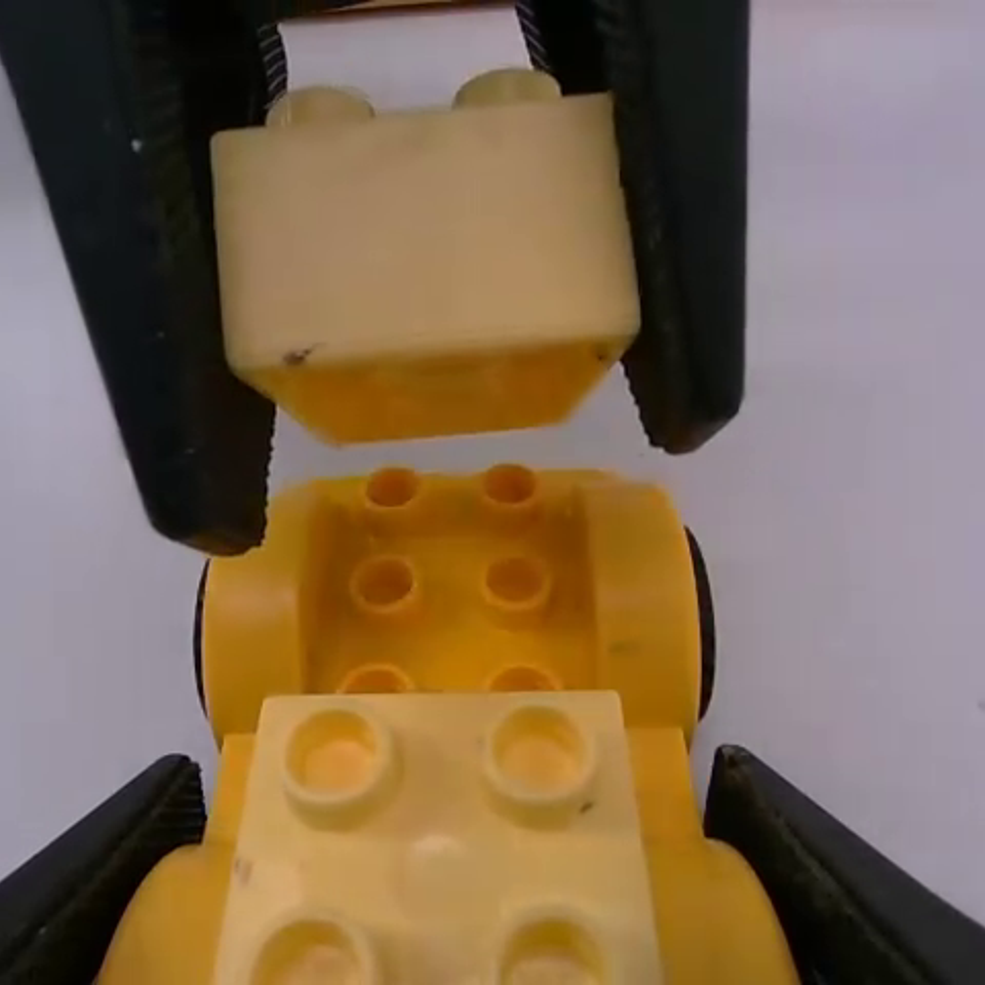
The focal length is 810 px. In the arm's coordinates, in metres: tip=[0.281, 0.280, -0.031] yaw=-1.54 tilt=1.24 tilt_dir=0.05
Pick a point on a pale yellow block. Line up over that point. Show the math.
Pale yellow block: pixel (434, 850)
Where the gripper would land: (451, 797)
Error right in the image ≈ -0.001 m
Error up in the image ≈ -0.018 m
Image right, in the arm's axes = (cos(yaw), sin(yaw)) = (cos(-1.54), sin(-1.54)) = (0.031, -1.000)
Image up, in the arm's axes = (-sin(yaw), cos(yaw)) = (1.000, 0.031)
Move = error right × image right + error up × image up = -0.001 × (0.031, -1.000) + (-0.018) × (1.000, 0.031) = (-0.018, 0.000) m
Target = tip + move = (0.281, 0.280) + (-0.018, 0.000) = (0.263, 0.280) m
Distance to move = √((-0.018)² + 0.000²) = 0.018 m
Lined up to begin with (within 0.02 m)? 0.018 < 0.02, so yes
